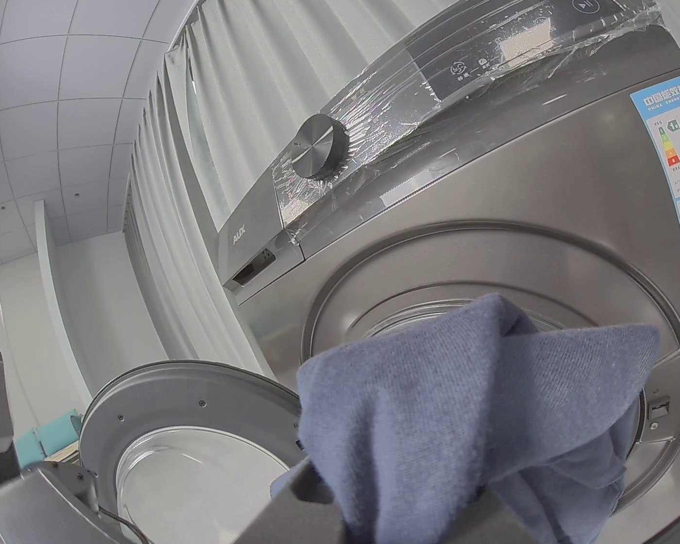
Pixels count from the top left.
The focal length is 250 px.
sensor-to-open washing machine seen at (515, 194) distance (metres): 0.136
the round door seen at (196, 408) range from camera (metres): 0.285
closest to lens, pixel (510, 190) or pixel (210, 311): pixel (510, 190)
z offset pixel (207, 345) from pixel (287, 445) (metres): 1.627
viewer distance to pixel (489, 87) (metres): 0.120
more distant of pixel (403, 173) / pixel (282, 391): pixel (282, 391)
